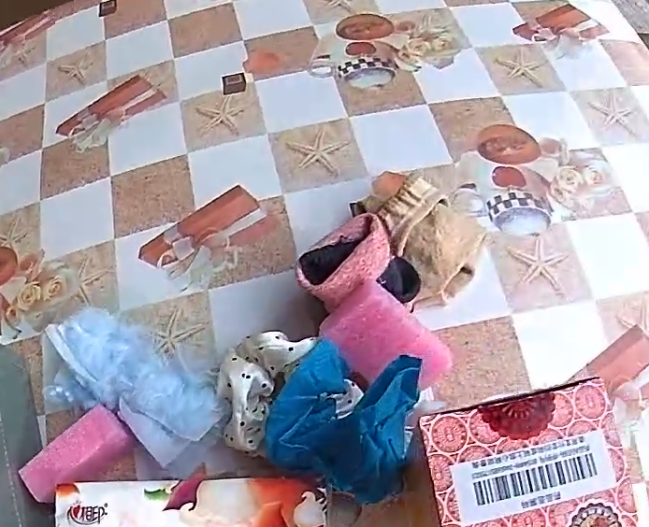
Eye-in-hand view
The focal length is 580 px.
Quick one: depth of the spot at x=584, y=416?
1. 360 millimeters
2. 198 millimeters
2. 198 millimeters
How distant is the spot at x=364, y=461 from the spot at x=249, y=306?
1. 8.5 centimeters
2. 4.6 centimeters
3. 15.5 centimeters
3. 15.5 centimeters
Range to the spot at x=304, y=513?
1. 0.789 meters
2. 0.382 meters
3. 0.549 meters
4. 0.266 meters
4. 0.266 meters
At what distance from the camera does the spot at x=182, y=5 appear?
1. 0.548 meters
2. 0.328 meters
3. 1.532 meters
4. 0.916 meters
1. 0.548 meters
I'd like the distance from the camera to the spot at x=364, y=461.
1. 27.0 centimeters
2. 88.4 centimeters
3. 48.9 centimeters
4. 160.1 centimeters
1. 27.0 centimeters
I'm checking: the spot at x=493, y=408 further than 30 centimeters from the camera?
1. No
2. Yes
1. No
